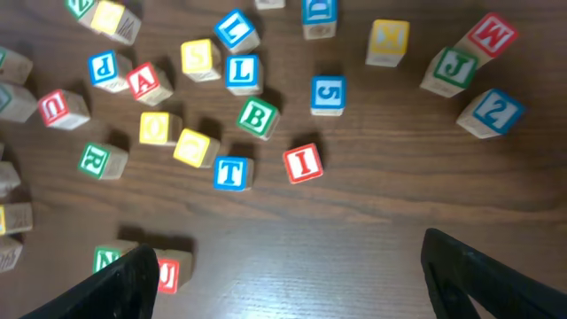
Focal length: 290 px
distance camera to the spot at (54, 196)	327 millimetres
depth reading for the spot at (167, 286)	271 millimetres
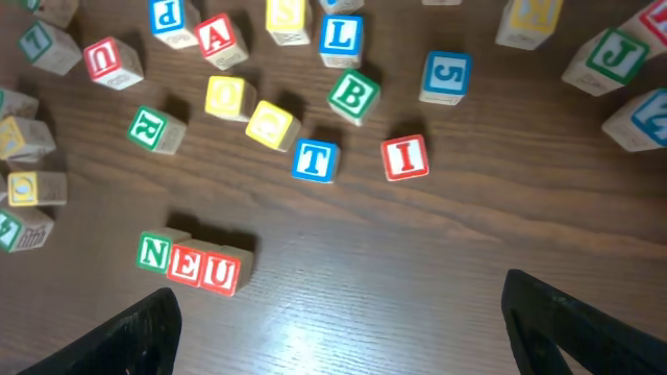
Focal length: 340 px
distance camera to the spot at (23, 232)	303 millimetres
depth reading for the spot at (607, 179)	250 millimetres
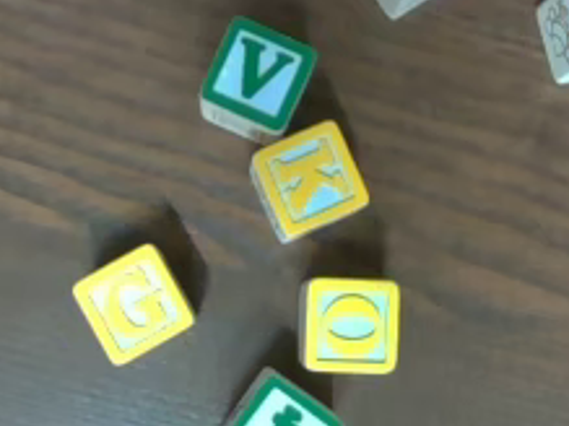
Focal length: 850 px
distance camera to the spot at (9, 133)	300 millimetres
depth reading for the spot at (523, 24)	319 millimetres
